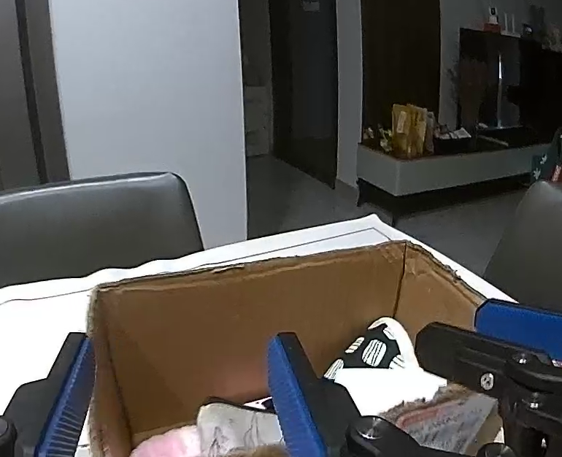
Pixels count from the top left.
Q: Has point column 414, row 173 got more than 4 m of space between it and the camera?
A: no
